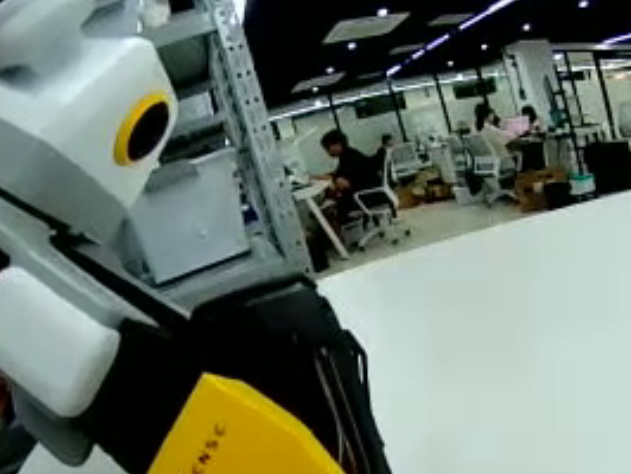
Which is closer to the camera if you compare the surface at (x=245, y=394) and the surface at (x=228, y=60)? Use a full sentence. Out of the surface at (x=245, y=394) and the surface at (x=228, y=60), closest to the camera is the surface at (x=245, y=394).
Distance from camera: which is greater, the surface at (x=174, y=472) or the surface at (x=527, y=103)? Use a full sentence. Between the surface at (x=527, y=103) and the surface at (x=174, y=472), the one that lies farther from the camera is the surface at (x=527, y=103).
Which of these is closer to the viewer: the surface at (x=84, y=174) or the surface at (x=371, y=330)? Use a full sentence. When the surface at (x=84, y=174) and the surface at (x=371, y=330) are compared by distance to the camera, the closer is the surface at (x=84, y=174).
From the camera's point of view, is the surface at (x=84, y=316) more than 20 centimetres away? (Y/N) N
